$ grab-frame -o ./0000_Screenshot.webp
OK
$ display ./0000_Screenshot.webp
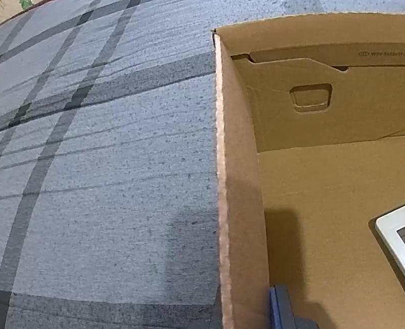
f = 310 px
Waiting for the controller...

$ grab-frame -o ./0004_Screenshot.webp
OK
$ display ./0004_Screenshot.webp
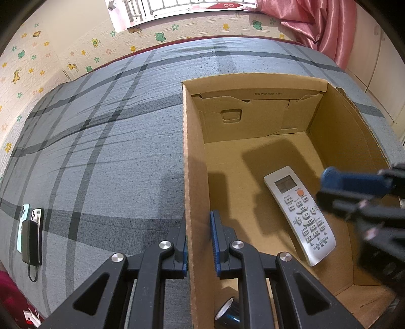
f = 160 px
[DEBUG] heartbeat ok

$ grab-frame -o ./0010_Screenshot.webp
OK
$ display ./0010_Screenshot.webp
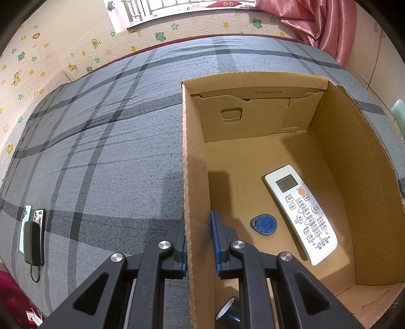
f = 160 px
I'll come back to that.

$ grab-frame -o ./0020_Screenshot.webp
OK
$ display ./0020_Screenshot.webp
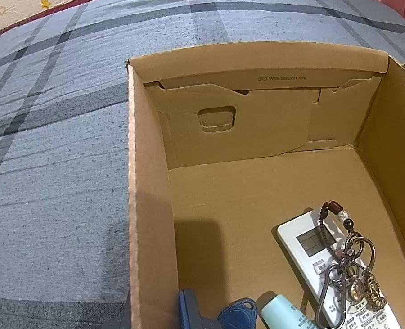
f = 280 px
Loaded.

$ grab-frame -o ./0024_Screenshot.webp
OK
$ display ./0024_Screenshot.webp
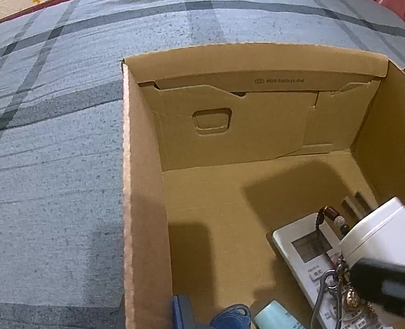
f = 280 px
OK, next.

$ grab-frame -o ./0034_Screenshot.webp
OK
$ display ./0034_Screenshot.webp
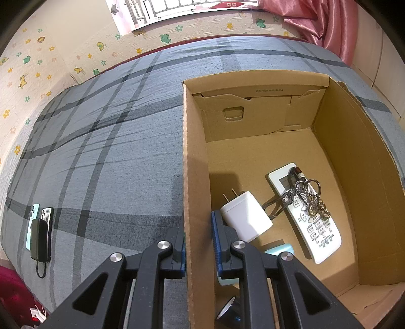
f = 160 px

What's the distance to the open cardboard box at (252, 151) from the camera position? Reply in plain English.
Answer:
The camera is 225mm from the open cardboard box at (252, 151).
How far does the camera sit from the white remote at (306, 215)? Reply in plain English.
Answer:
Roughly 144mm.
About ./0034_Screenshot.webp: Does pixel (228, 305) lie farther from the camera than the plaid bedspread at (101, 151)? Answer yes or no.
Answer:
No.
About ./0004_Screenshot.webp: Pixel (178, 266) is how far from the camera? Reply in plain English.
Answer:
That's 69mm.
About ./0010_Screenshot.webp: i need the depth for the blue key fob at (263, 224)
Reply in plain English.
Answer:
172mm or so.
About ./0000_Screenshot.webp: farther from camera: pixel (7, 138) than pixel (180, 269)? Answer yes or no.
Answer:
Yes.
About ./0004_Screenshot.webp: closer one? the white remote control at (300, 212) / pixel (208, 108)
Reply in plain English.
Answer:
Should be the white remote control at (300, 212).
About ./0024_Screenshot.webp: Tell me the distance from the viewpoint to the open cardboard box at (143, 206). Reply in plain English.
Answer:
It's roughly 116mm from the lens.
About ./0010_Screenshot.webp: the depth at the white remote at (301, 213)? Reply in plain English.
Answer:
Roughly 152mm from the viewpoint.
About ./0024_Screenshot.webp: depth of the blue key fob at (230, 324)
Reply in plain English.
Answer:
162mm.
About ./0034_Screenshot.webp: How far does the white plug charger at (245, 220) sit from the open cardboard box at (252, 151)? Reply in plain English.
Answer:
About 112mm, straight-line.
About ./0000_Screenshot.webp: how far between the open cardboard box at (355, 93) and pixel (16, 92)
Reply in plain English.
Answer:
The distance is about 528mm.
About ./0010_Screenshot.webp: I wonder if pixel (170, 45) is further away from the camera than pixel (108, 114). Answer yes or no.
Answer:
Yes.
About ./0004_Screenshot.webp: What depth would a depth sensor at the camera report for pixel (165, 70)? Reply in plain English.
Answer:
It's 429mm away.
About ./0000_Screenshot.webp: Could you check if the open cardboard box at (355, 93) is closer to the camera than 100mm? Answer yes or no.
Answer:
No.
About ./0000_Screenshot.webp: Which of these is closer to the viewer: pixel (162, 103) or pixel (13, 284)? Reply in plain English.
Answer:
That's pixel (13, 284).
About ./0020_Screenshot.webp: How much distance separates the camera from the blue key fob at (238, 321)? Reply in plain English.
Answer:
Maybe 161mm.
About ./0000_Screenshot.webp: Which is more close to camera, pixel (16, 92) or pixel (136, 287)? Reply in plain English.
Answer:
Pixel (136, 287), I think.
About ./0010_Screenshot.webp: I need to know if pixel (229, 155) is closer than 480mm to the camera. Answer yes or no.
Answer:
Yes.
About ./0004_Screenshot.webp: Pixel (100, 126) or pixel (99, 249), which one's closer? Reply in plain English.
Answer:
Pixel (99, 249).
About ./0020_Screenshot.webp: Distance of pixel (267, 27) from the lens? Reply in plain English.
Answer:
About 470mm.
